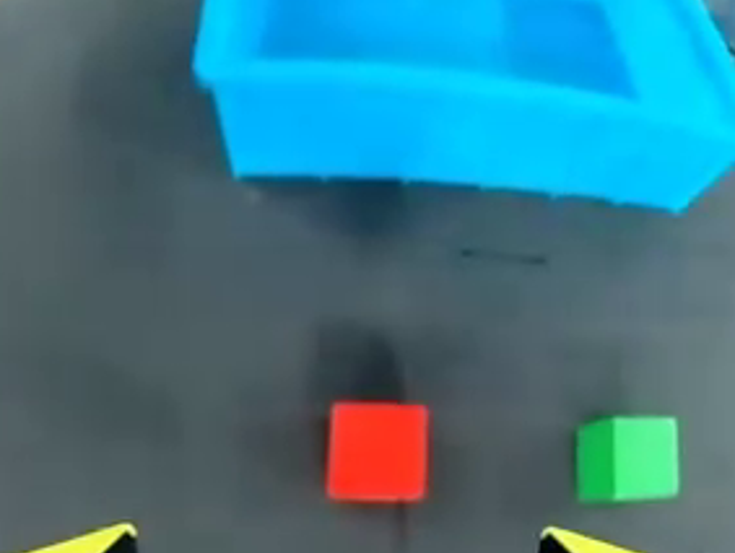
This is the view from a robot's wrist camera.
Query: What's the z-distance of the spot at pixel (689, 460) from the camera? Use a full sentence.
Result: Measured from the camera, the spot at pixel (689, 460) is 20.2 centimeters away.
Query: For this image, determine the depth of the red cube at (375, 453). Use a full sentence.
Result: From the look of it, the red cube at (375, 453) is 16.5 centimeters from the camera.
Query: The spot at pixel (606, 157) and the green cube at (627, 458): distance? Use a full sentence.
Result: The distance separating the spot at pixel (606, 157) and the green cube at (627, 458) is roughly 12.0 centimeters.
Query: What's the camera depth reading for the green cube at (627, 458)? Use a full sentence.
Result: In camera coordinates, the green cube at (627, 458) has a depth of 17.2 centimeters.
Query: Based on this photo, what's the distance between the spot at pixel (375, 105) and the red cube at (375, 453)? Use a full sentence.
Result: The actual distance between the spot at pixel (375, 105) and the red cube at (375, 453) is close to 11.7 centimeters.
Query: What is the distance between the spot at pixel (183, 196) and the spot at pixel (486, 157), measured point to point? Use a full sentence.
Result: The real-world distance between the spot at pixel (183, 196) and the spot at pixel (486, 157) is approximately 12.8 centimeters.
Query: From this vantage point, how far off is the spot at pixel (486, 157)? Use a full sentence.
Result: The scene depth at the spot at pixel (486, 157) is 21.6 centimeters.
